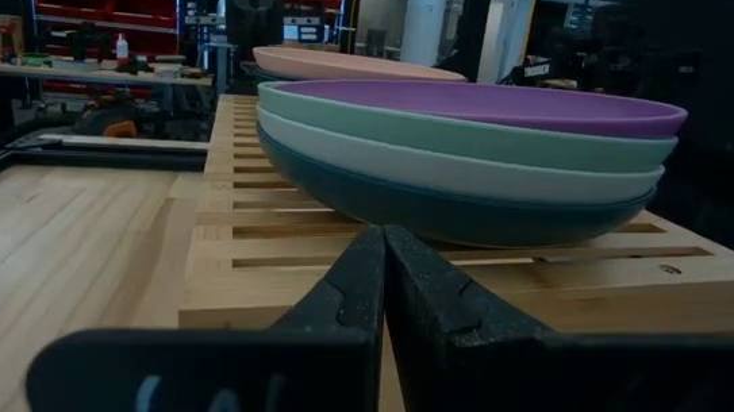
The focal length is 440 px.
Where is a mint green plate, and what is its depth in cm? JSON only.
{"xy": [456, 135], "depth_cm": 13.8}
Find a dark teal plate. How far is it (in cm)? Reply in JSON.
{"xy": [456, 207], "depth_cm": 14.5}
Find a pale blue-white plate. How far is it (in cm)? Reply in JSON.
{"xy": [427, 168], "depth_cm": 14.2}
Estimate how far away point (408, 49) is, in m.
5.170
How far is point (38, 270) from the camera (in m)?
0.424
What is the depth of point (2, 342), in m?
0.332
